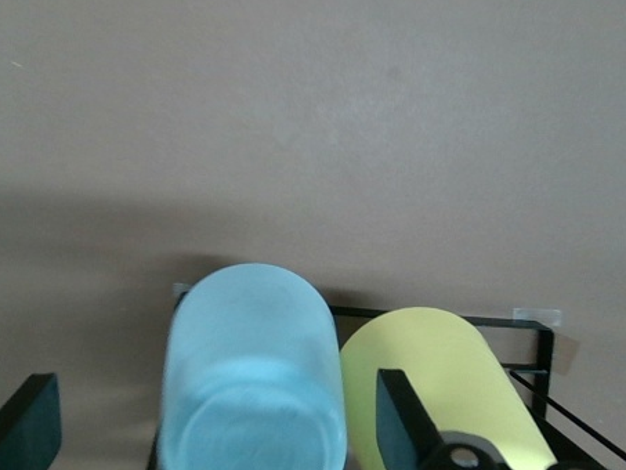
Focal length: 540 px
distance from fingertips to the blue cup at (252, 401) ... 12 millimeters
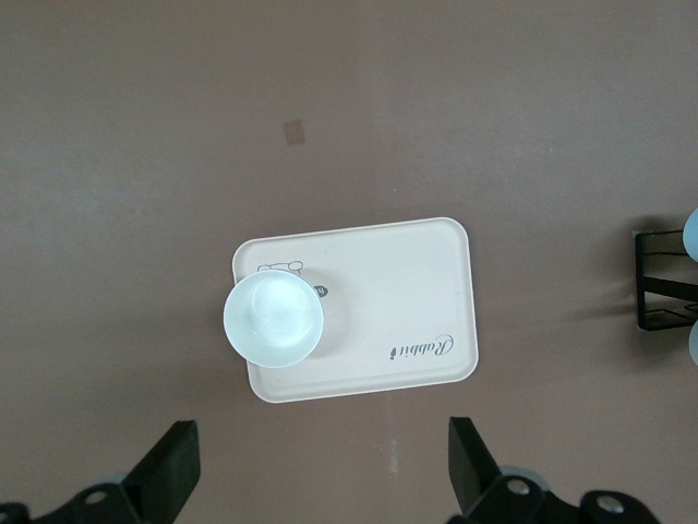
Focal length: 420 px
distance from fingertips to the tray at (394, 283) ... 397 millimeters
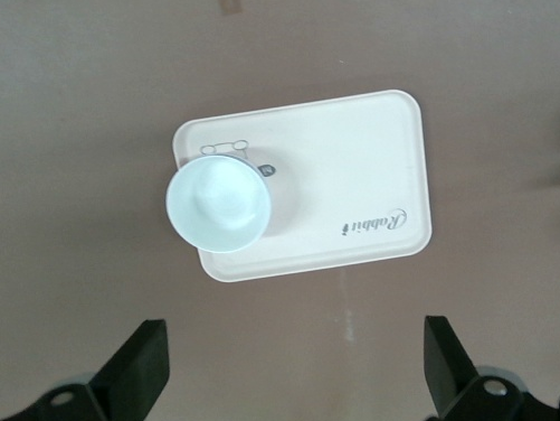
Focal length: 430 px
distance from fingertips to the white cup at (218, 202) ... 395 millimeters
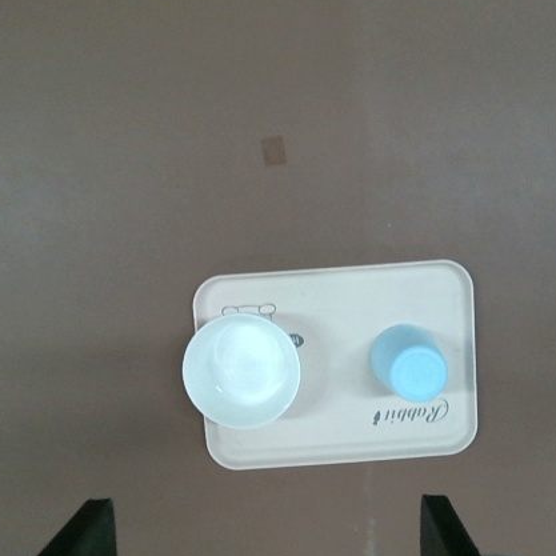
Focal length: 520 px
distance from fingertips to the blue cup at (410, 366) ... 323 millimeters
